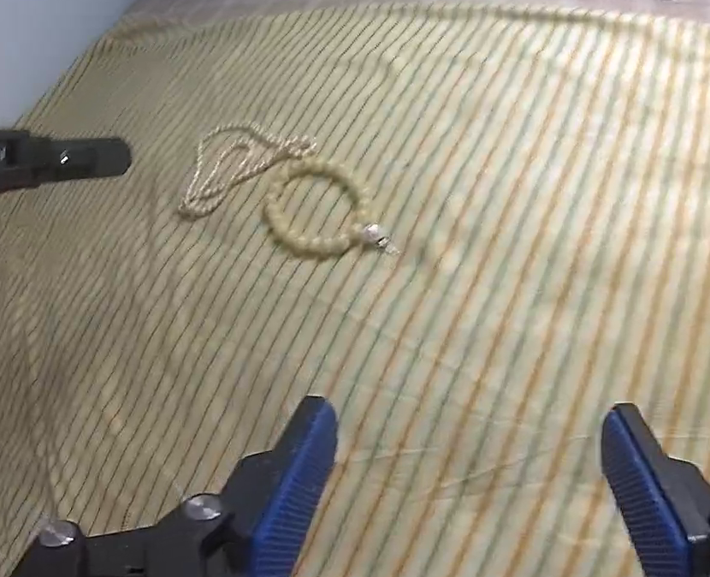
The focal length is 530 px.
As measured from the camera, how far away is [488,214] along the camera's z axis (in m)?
0.23

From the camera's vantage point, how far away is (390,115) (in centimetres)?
27.5

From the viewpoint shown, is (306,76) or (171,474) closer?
(171,474)

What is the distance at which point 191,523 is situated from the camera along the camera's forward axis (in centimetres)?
7.1

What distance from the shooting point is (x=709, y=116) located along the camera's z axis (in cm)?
20.5

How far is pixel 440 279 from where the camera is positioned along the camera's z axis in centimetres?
21.9

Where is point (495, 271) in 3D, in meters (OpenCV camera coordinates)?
(0.058, -0.007, 0.212)

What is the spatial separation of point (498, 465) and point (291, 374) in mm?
96

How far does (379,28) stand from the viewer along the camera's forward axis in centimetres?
31.4

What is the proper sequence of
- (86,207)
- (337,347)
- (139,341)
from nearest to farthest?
1. (337,347)
2. (139,341)
3. (86,207)

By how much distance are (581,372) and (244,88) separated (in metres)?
0.28

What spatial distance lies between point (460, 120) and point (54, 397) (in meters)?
0.28

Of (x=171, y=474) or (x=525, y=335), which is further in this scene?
(x=171, y=474)

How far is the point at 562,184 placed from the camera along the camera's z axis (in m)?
0.22

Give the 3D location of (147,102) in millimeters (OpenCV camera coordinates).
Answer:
(-167, -139, 370)

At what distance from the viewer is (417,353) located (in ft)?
0.68

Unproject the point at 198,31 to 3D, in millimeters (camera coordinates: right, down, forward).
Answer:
(-141, -211, 394)

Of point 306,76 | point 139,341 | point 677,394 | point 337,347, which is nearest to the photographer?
point 677,394

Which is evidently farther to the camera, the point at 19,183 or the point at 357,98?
the point at 357,98

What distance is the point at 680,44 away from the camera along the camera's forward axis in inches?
8.95

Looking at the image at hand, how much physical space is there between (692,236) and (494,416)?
11.2 cm

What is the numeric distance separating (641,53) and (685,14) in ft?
0.20
